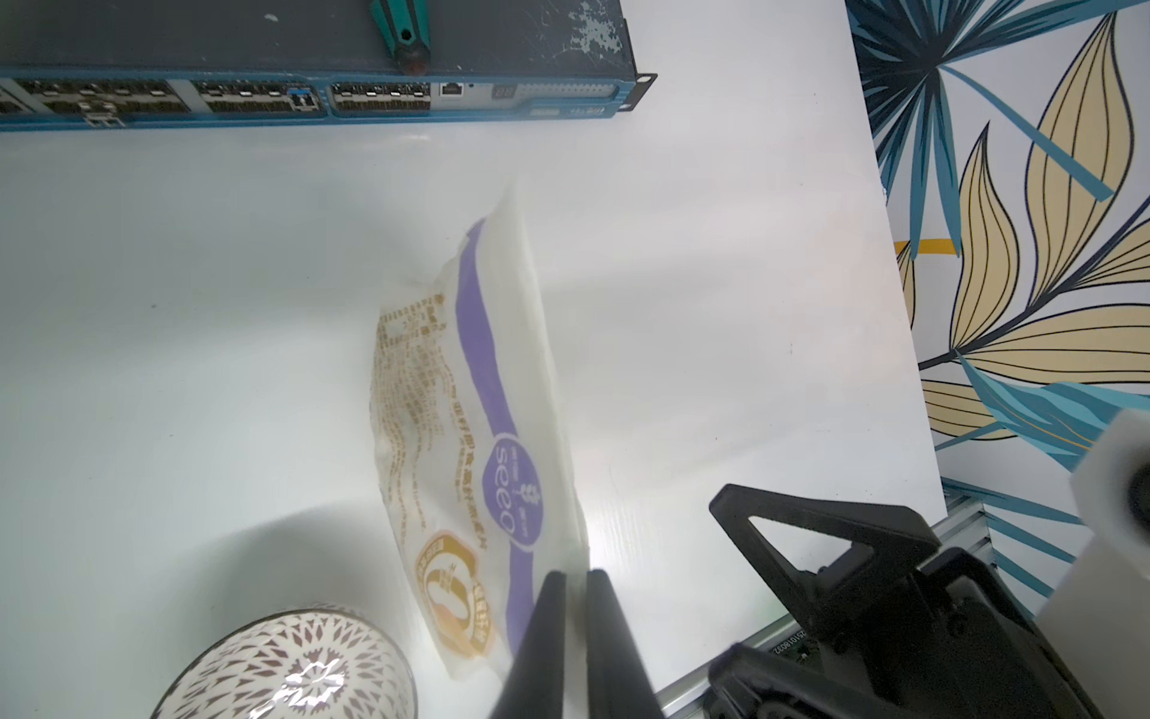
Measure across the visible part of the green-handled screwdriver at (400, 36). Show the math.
Actual size ≈ 2.5 cm
Edge pixels: (384, 38), (428, 35)
Apparent size = √((428 − 384)² + (38 − 35)²) = 44 px
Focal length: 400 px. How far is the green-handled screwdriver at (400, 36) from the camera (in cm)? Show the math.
Distance from the camera = focal length × actual size ÷ apparent size = 400 × 2.5 ÷ 44 = 22.7 cm
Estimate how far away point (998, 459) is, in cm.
45.2
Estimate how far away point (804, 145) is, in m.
0.418
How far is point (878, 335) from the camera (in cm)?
43.7
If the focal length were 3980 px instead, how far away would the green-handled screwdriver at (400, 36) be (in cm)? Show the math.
Distance from the camera = focal length × actual size ÷ apparent size = 3980 × 2.5 ÷ 44 = 226.1 cm
